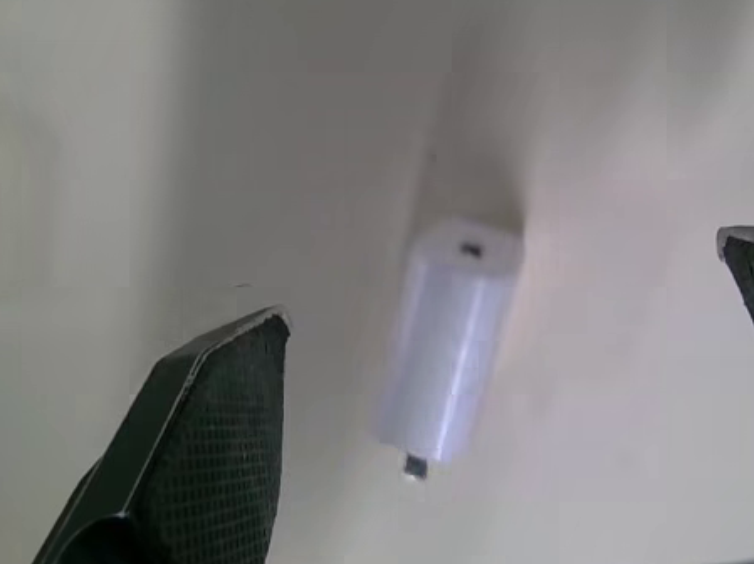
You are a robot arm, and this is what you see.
Would you mind estimating how wide the charger is? Use a full sentence. -> The true width of the charger is 0.9 inches.
Guess the length of the charger. Use a full sentence. -> The estimate for the length of the charger is 2.5 inches.
Estimate the camera's range to the charger. Use a full sentence. -> By my estimate, the charger is 5.8 inches from the camera.
